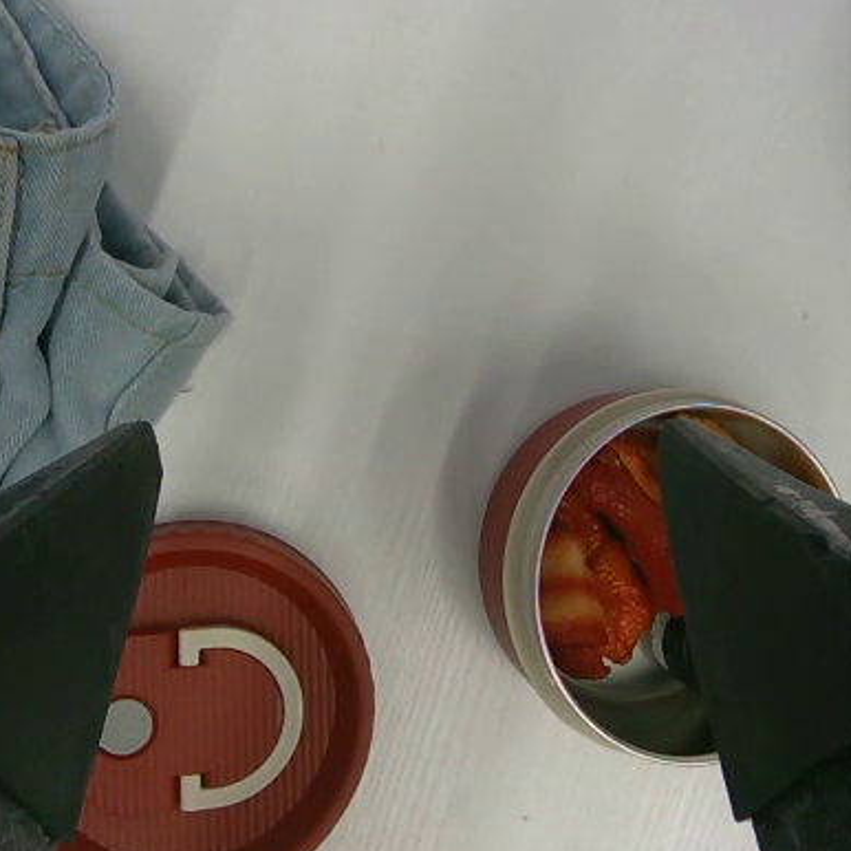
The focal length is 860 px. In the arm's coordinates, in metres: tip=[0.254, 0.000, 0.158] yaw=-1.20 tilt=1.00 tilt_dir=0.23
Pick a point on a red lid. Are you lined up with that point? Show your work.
Red lid: pixel (239, 726)
Spot straight below the gripper: (314, 429)
Offset right in the picture ≈ -0.024 m
Offset up in the picture ≈ -0.090 m
Picture right, in the arm's axes = (cos(yaw), sin(yaw)) = (cos(-1.20), sin(-1.20)) = (0.362, -0.932)
Picture up, in the arm's axes = (-sin(yaw), cos(yaw)) = (0.932, 0.362)
Move = offset right × picture right + offset up × picture up = -0.024 × (0.362, -0.932) + (-0.090) × (0.932, 0.362) = (-0.093, -0.010) m
New position = tip + move = (0.254, 0.000) + (-0.093, -0.010) = (0.161, -0.010) m
Distance to move = √((-0.093)² + (-0.010)²) = 0.094 m
Lined up (within 0.02 m)? 0.094 ≥ 0.02, so no
